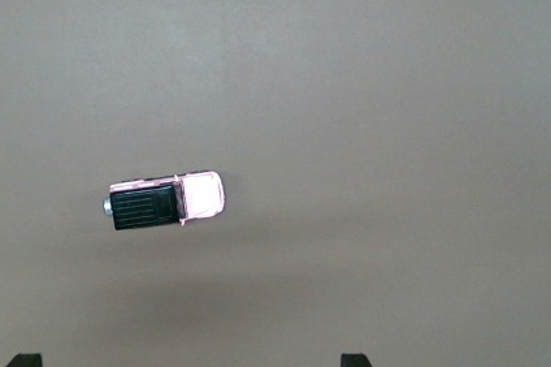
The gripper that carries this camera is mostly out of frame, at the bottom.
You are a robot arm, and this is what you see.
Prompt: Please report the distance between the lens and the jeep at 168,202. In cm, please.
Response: 54.4

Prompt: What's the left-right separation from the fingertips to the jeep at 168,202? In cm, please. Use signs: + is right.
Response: -5.1

